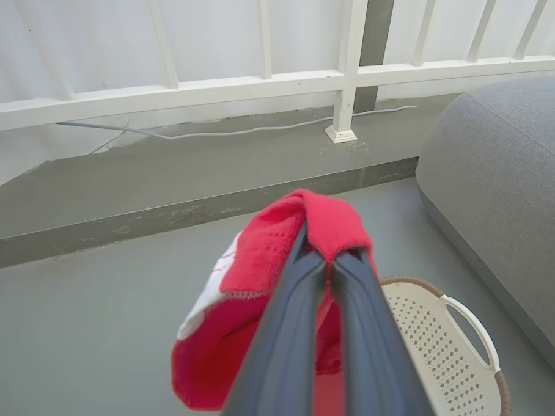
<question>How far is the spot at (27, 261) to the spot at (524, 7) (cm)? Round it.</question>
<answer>154 centimetres</answer>
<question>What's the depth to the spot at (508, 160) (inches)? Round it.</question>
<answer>16 inches</answer>
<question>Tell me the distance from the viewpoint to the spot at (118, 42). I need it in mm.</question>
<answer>770 millimetres</answer>
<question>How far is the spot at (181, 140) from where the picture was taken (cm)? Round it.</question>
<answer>84 centimetres</answer>
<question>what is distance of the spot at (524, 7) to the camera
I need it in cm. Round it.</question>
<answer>84 centimetres</answer>
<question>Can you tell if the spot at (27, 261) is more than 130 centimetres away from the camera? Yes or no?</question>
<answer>no</answer>
